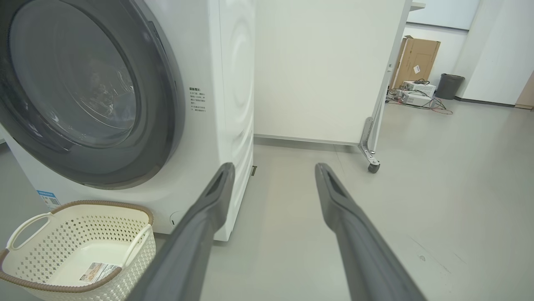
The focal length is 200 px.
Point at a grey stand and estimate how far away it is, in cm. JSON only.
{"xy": [373, 167], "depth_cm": 103.1}
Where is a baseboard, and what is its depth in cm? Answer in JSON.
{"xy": [460, 99], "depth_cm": 270.9}
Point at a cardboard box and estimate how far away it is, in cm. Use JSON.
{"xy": [418, 52], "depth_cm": 269.0}
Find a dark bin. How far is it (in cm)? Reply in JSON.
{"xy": [451, 80], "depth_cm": 265.1}
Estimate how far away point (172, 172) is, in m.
0.50
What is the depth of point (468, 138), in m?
1.55
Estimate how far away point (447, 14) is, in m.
2.59
